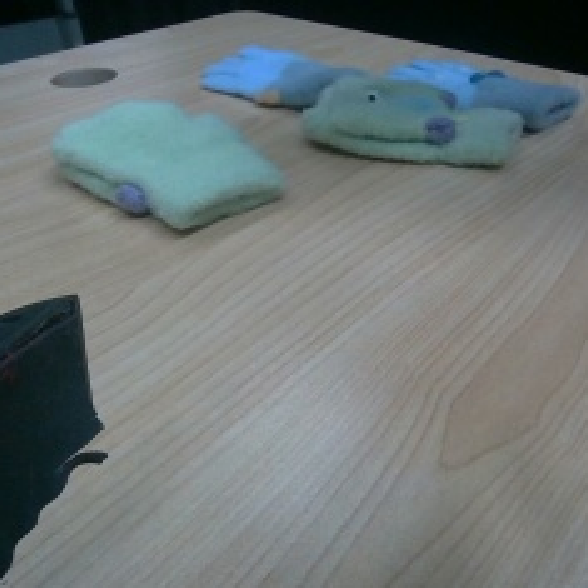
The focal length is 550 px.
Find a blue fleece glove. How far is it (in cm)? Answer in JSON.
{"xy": [544, 103], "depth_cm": 31.9}
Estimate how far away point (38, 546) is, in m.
0.13
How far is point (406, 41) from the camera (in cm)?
49.0
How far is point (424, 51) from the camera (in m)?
0.47
